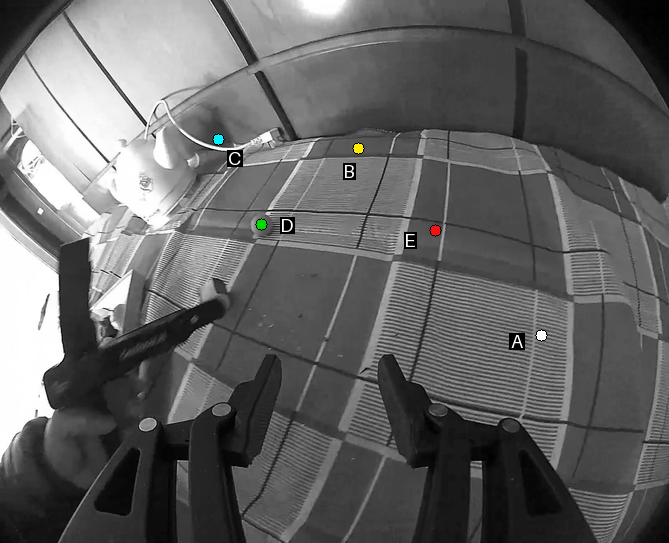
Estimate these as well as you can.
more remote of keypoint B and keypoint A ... Keypoint B.
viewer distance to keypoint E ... 9 inches.
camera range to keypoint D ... 11 inches.
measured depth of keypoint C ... 18 inches.
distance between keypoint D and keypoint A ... 12 inches.
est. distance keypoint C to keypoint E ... 19 inches.
